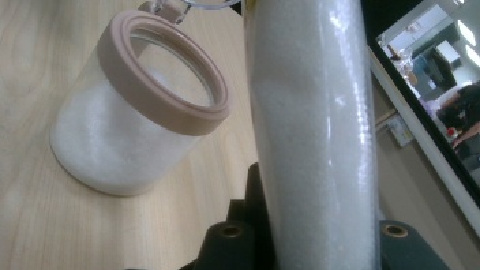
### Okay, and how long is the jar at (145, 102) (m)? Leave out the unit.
0.113

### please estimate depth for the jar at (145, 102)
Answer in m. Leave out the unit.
0.145

